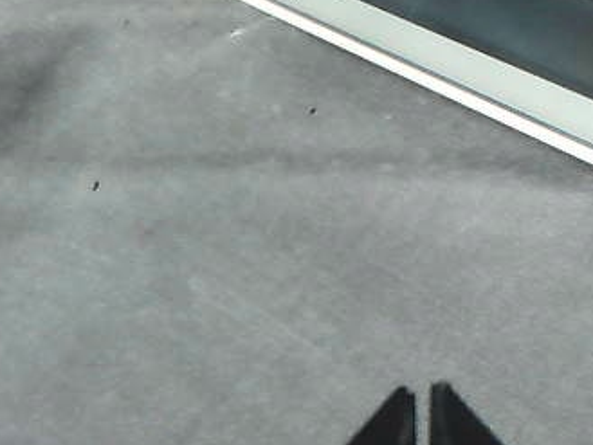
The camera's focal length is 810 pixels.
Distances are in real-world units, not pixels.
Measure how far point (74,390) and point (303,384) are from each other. about 11.3 centimetres
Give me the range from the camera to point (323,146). about 43.8 centimetres
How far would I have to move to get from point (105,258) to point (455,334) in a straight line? about 19.0 centimetres
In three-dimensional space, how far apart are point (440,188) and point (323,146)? about 7.1 centimetres
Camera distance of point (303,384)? about 37.5 centimetres
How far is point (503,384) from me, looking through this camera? about 34.6 centimetres
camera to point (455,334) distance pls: about 36.4 centimetres
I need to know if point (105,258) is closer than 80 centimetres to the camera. yes
